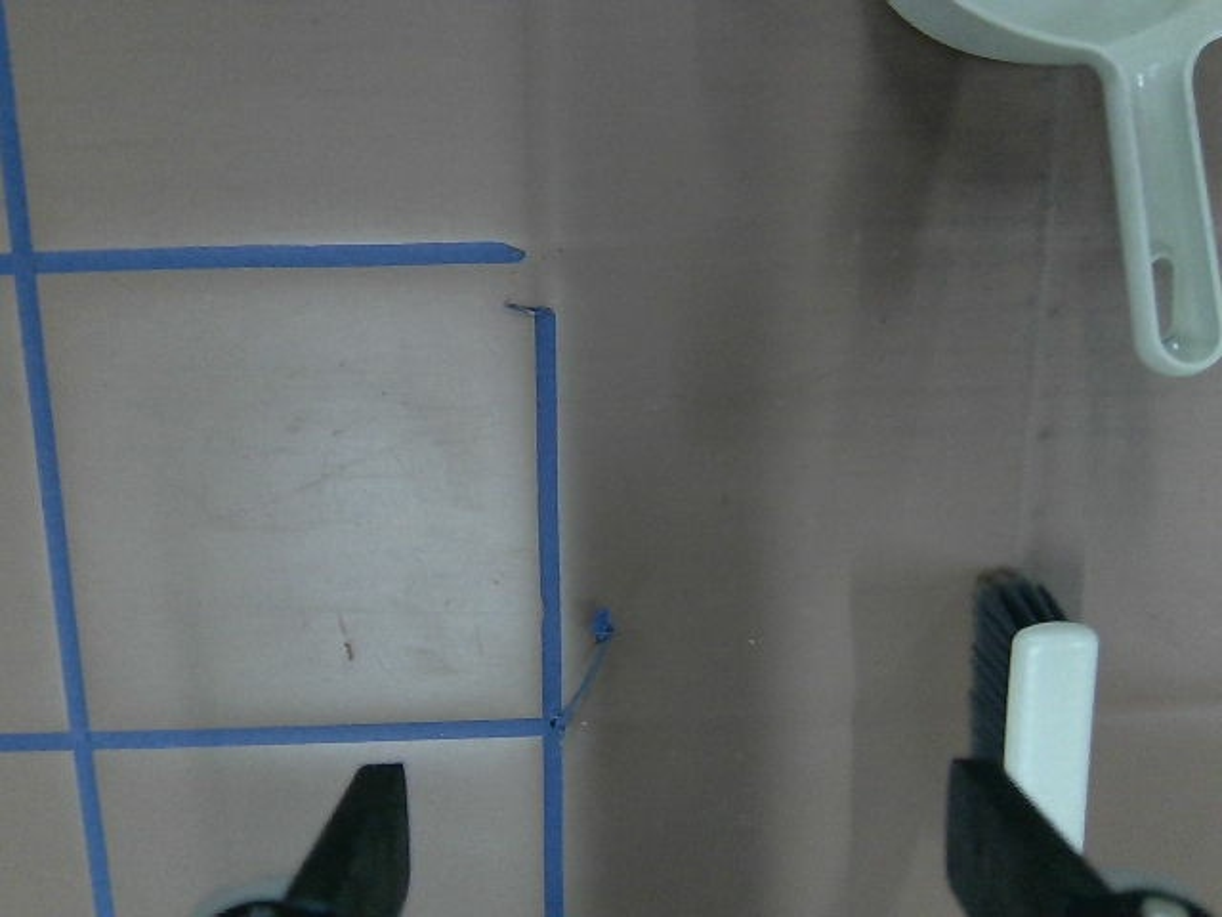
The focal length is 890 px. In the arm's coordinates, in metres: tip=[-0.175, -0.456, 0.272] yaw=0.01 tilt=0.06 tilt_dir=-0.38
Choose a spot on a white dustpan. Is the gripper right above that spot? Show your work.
White dustpan: pixel (1148, 56)
Going straight down, the gripper lands at: (613, 501)
Gap right in the picture ≈ 0.215 m
Gap up in the picture ≈ 0.189 m
Picture right, in the arm's axes = (cos(yaw), sin(yaw)) = (cos(0.01), sin(0.01)) = (1.000, 0.010)
Picture up, in the arm's axes = (-sin(yaw), cos(yaw)) = (-0.010, 1.000)
Move = gap right × picture right + gap up × picture up = 0.215 × (1.000, 0.010) + 0.189 × (-0.010, 1.000) = (0.213, 0.191) m
New position = tip + move = (-0.175, -0.456) + (0.213, 0.191) = (0.038, -0.265) m
Length of the move = √(0.213² + 0.191²) = 0.286 m
Lined up (within 0.02 m)? 0.286 ≥ 0.02, so no
